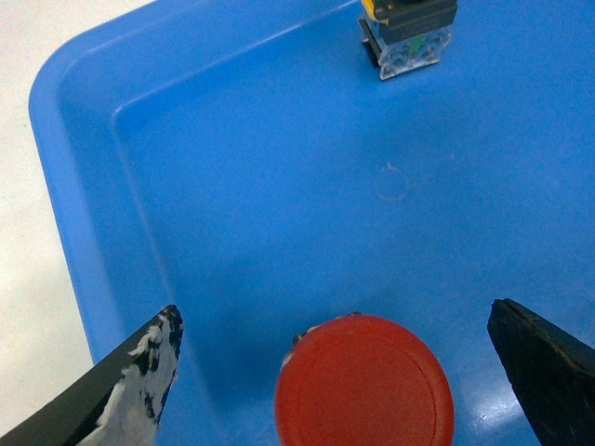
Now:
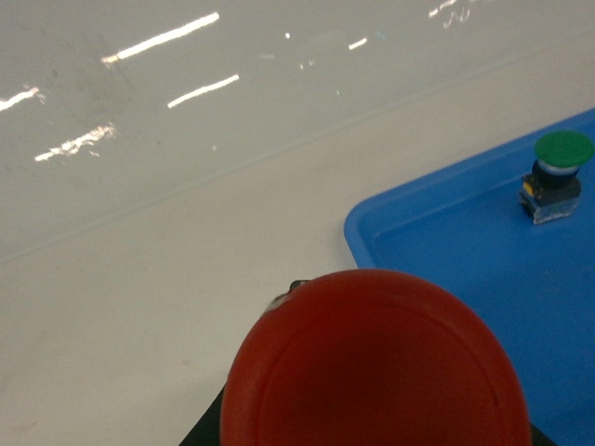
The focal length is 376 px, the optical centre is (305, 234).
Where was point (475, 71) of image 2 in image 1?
out of view
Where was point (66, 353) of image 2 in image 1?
out of view
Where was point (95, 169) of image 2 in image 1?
out of view
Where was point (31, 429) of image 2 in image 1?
out of view
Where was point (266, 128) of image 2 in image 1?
out of view
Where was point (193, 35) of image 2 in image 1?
out of view
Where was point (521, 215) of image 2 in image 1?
[364, 66]
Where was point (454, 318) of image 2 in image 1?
on the gripper
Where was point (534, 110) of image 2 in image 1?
out of view
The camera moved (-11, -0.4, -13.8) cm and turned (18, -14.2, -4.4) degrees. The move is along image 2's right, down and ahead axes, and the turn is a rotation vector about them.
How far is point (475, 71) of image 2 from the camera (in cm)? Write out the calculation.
In image 1: out of view, so can't triangulate
Estimated depth ≈ 48.4 cm
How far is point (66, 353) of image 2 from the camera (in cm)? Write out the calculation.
In image 1: out of view, so can't triangulate
Estimated depth ≈ 39.1 cm
